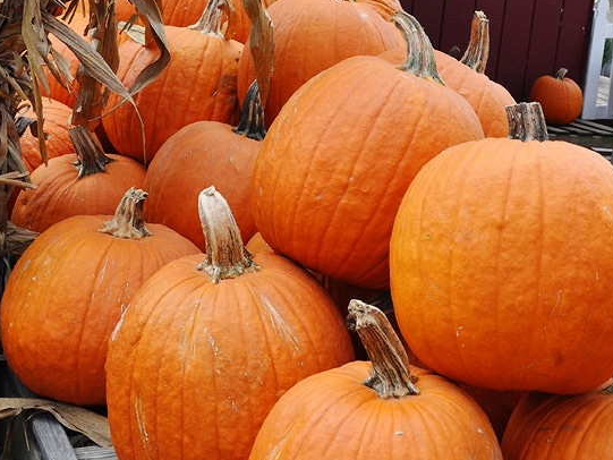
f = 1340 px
[request] open gripper how much for the pumpkin stem at <382, 350> (meters)? Leave out the unit.
[reply] 0.04
[request] Looking at this photo, what's the depth of the pumpkin stem at <382, 350> (meters)? Leave out the unit.
[reply] 1.34
